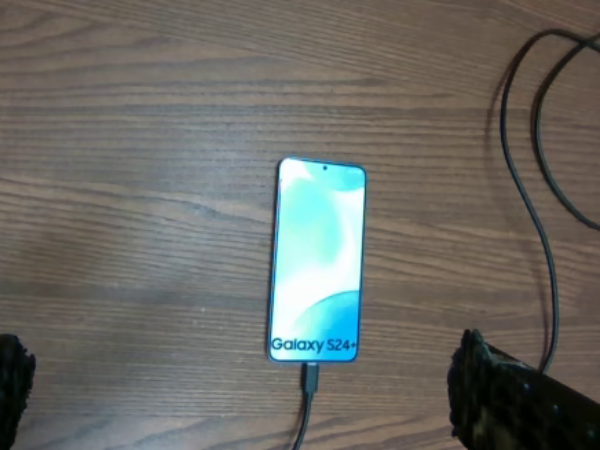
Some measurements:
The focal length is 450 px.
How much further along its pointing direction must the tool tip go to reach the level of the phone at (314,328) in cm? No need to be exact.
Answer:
20
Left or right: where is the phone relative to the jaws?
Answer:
right
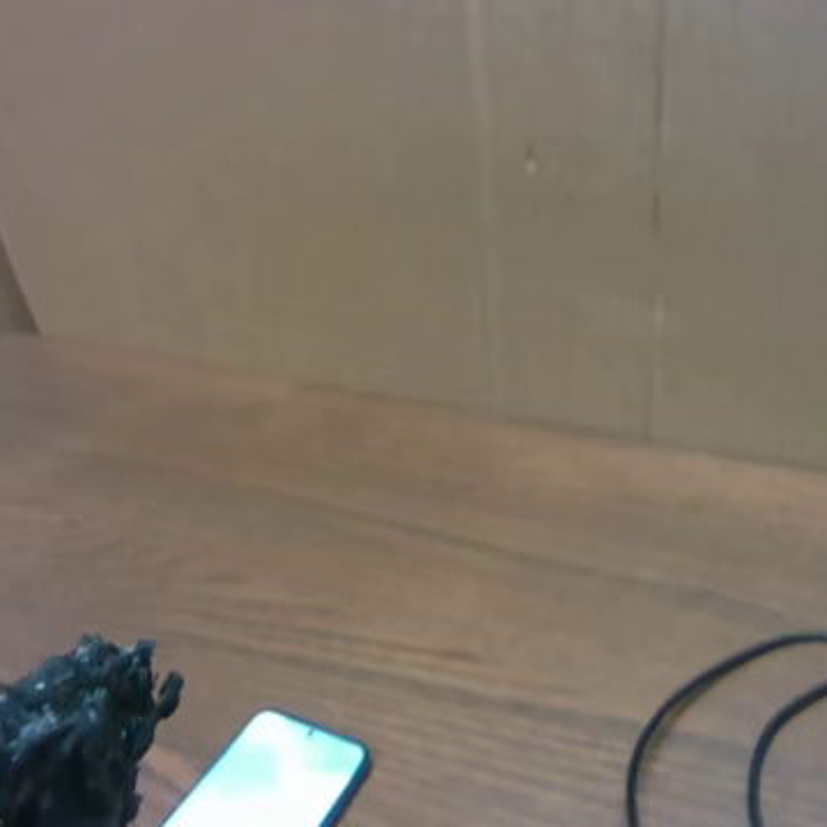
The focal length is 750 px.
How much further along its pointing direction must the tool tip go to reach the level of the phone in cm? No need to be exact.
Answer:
18
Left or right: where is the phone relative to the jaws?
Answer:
left
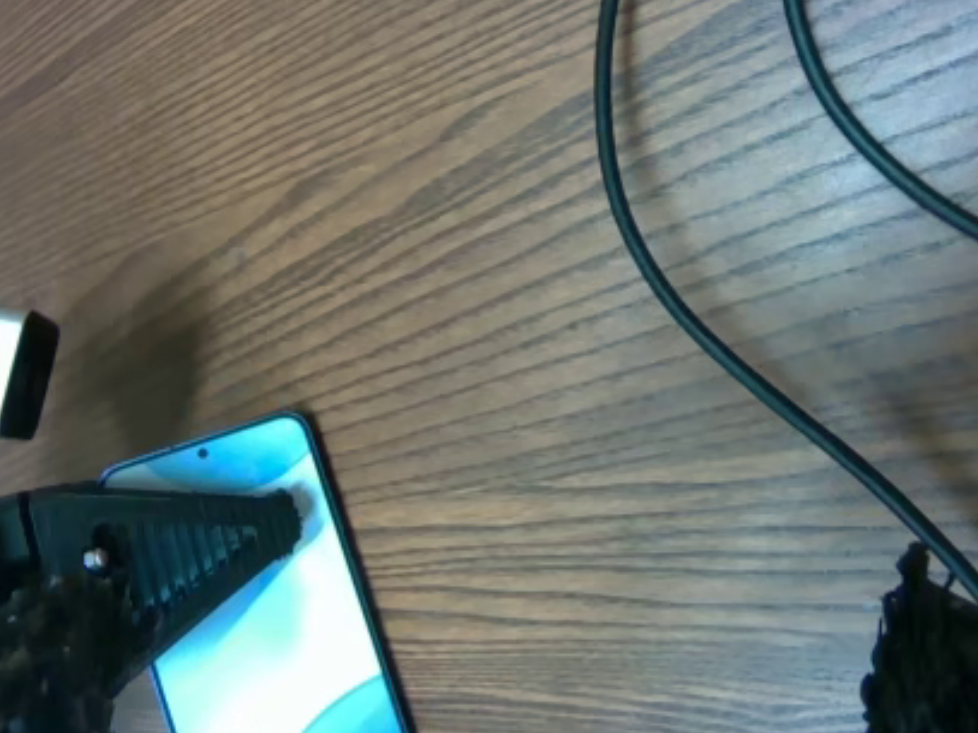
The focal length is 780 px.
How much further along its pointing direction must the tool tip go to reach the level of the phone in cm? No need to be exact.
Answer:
15
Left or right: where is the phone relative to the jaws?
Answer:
left
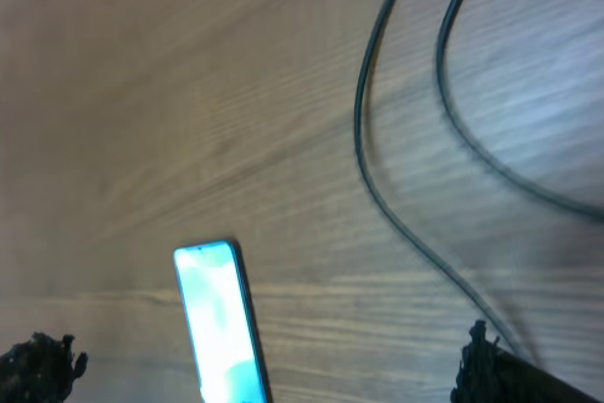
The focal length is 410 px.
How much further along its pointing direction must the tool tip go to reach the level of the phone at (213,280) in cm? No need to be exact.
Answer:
22
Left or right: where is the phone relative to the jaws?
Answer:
left
